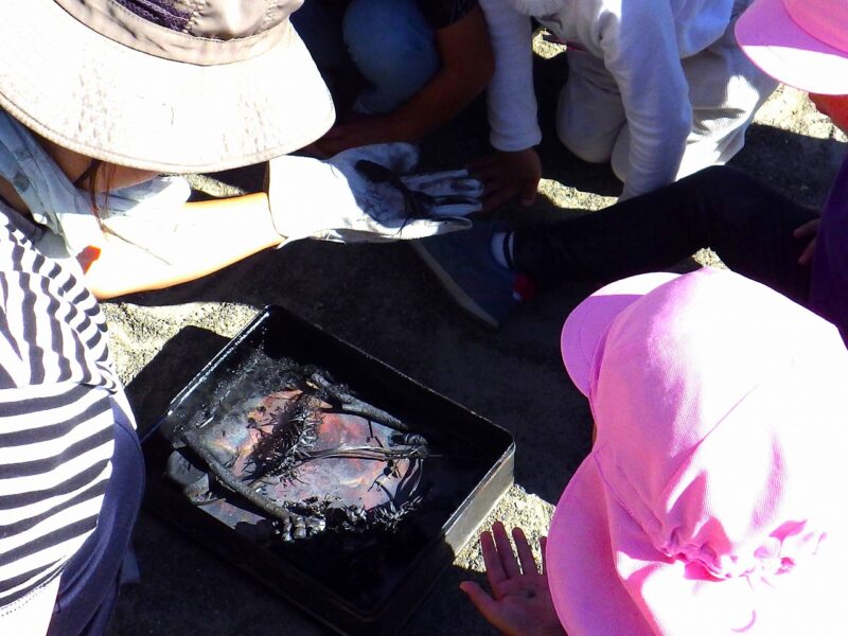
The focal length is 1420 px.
How far is the blue sneaker near <474, 272> from the white cotton glove near <366, 197>?
0.13 m
I'm checking: the white cotton glove further than 0.66 m from the camera? (Y/N)
Y
How much distance separates the camera from the blue sneaker?
1.39 m
Distance of the point at <769, 433> relative to the point at <693, 39>?
0.55 m
Which of the point at <624, 47> and the point at <769, 433> is the camera farther from?
the point at <624, 47>
Report the depth value at the point at <411, 524>.
1.22 m
Could you estimate how far the point at <693, 39> is from the camera?
1.35 m
